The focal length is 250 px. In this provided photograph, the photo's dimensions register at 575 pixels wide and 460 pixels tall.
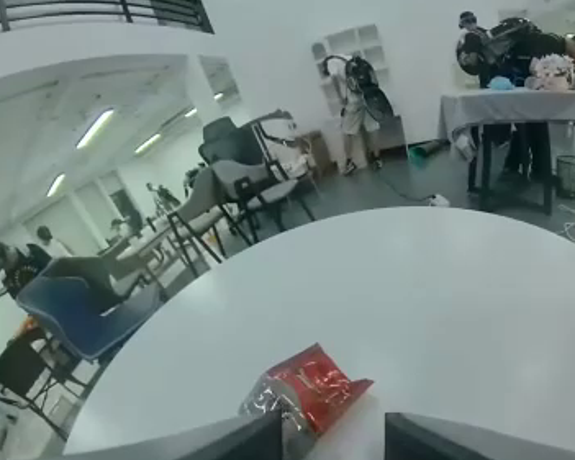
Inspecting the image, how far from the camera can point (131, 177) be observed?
5.659 metres

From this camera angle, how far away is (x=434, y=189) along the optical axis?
2020mm

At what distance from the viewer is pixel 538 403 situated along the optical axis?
6.8cm

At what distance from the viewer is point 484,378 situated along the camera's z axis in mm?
98

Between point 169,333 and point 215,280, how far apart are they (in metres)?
0.088

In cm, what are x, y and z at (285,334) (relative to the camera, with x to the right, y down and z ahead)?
(-0.3, 8.9, 19.7)

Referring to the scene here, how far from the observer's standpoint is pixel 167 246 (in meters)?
2.929

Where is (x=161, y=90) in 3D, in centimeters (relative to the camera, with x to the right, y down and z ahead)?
(-234.6, -264.9, 437.4)

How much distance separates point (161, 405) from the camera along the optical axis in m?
0.173

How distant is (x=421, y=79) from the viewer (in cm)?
311.9

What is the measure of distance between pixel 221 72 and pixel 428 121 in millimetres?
3919

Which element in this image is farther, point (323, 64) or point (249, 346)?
point (323, 64)

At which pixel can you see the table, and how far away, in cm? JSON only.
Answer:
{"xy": [518, 310], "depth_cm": 12.3}

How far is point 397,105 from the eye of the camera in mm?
3379

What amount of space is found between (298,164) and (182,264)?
70.02 inches

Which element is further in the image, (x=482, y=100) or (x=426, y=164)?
(x=426, y=164)

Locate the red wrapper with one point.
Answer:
(308,390)

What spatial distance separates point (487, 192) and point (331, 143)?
3038 millimetres

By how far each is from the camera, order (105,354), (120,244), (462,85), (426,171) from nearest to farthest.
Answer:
(105,354), (426,171), (462,85), (120,244)
